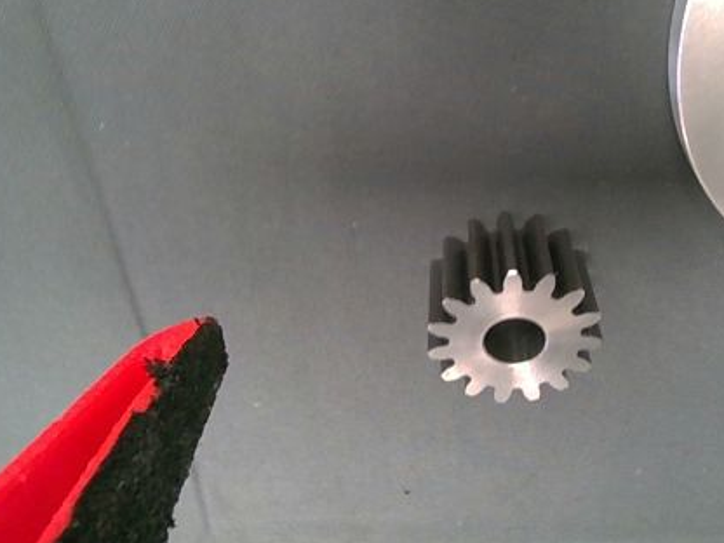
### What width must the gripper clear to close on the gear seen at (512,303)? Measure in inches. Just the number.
1.5

